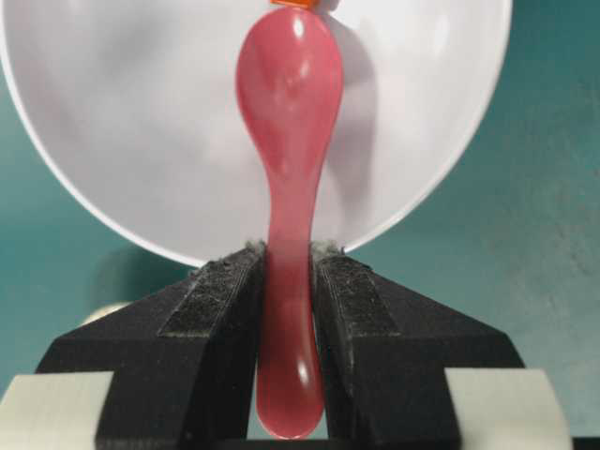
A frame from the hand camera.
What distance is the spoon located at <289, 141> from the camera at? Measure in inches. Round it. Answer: 6 in or so.
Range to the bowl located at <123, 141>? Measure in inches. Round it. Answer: Roughly 9 in.
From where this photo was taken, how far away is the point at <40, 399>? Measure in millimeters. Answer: 72 mm.
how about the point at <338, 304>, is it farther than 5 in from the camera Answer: no
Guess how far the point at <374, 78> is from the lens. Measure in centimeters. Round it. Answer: About 22 cm from the camera.
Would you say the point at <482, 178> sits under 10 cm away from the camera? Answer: no
